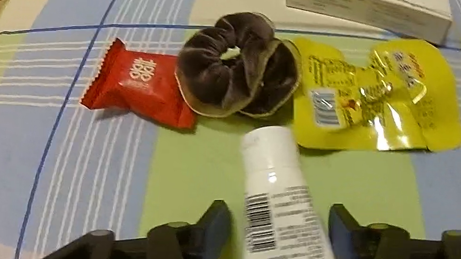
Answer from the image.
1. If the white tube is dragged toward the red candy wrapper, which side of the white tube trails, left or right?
right
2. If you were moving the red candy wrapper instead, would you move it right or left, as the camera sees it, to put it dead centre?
right
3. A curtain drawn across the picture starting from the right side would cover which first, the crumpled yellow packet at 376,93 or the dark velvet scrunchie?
the crumpled yellow packet
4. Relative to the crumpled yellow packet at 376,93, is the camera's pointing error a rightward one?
no
